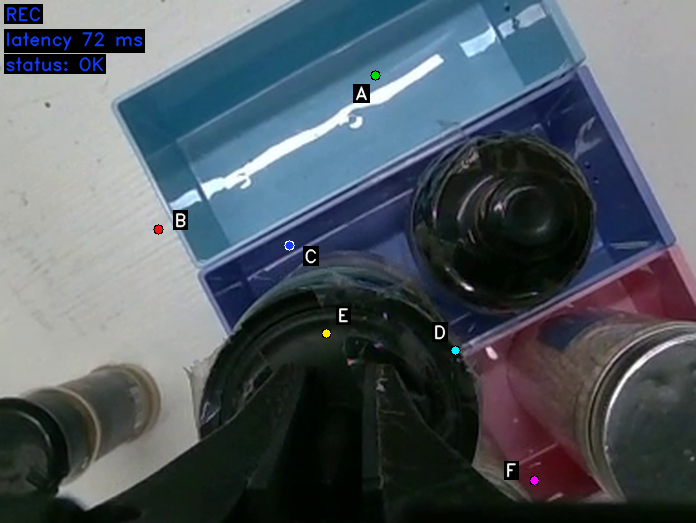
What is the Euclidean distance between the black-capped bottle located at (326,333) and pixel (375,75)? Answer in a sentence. Pixel (375,75) lies at a distance from the black-capped bottle located at (326,333) of about 21.9 cm.
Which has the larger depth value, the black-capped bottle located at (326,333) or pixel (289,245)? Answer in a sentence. Of the two, the black-capped bottle located at (326,333) and pixel (289,245), the farther is pixel (289,245).
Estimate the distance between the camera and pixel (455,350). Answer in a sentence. From the look of it, pixel (455,350) is 15.8 cm from the camera.
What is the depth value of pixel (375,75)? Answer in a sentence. The camera sees pixel (375,75) at a depth of 34.4 cm.
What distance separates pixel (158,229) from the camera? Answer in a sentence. The z-distance from the camera to pixel (158,229) is 35.6 cm.
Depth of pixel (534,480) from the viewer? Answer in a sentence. Seen from the camera, pixel (534,480) lies at a depth of 33.8 cm.
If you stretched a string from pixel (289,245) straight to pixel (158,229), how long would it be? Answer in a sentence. Measured point to point, pixel (289,245) and pixel (158,229) are 7.7 cm apart.
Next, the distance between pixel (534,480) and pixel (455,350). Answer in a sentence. The 3D distance between pixel (534,480) and pixel (455,350) comes to 21.0 cm.
